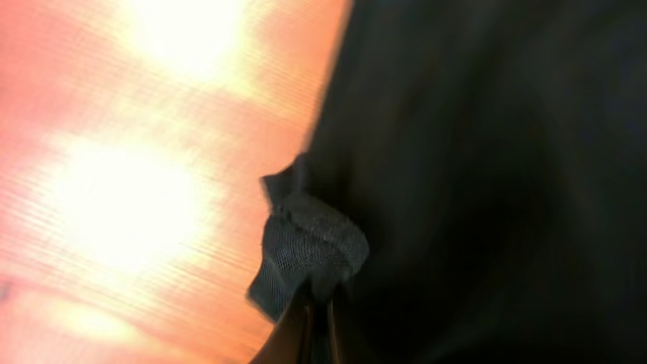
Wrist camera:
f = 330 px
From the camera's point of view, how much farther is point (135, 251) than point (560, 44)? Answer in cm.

7

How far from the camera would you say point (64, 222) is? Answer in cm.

27

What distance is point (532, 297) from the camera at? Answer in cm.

25

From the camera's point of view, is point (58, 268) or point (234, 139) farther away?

point (58, 268)

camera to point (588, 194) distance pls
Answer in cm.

23

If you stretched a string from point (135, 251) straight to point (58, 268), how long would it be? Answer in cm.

8

